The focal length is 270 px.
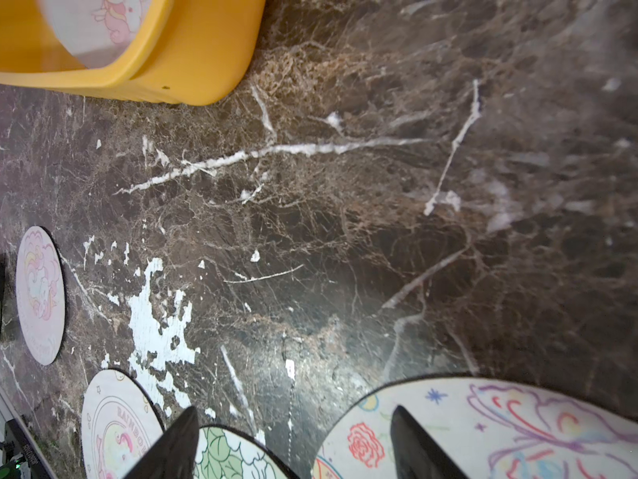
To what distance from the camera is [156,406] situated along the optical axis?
0.225 metres

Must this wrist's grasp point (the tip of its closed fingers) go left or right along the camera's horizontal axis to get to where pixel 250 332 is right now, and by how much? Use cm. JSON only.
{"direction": "left", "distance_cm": 4.2}

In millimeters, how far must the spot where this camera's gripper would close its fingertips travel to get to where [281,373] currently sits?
79

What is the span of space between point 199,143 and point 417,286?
17.2 cm

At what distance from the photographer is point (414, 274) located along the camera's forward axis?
0.436ft

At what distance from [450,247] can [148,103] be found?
0.253 m

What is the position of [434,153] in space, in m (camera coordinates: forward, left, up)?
(0.128, -0.052, 0.036)

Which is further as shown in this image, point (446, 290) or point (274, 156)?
point (274, 156)

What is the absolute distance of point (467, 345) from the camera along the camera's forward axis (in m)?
0.125

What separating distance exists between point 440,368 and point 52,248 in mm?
437

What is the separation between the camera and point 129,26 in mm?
206

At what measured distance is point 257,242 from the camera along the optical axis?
0.564 feet

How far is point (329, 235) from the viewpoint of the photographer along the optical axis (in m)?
0.151

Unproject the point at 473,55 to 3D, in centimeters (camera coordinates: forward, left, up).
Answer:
(12.1, -6.5, 7.3)

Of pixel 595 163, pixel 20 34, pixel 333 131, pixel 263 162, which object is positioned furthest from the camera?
pixel 20 34

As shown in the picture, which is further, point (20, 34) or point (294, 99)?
point (20, 34)

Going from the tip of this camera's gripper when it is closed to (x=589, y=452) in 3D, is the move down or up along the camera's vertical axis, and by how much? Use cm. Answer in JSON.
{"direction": "down", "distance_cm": 2.1}

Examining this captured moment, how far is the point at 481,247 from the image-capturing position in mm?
122

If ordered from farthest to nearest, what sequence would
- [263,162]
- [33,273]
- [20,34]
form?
[33,273] > [20,34] > [263,162]

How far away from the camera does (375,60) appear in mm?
138

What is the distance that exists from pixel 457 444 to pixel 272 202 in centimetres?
14.5

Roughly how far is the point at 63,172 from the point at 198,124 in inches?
9.55

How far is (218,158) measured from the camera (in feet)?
0.608

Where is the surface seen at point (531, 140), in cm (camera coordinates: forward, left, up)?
(11.4, -8.2, 3.6)

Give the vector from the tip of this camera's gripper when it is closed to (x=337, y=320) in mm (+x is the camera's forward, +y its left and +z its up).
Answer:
(55, -15, 9)

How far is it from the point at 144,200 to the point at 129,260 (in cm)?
5.8

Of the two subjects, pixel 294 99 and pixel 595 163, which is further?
pixel 294 99
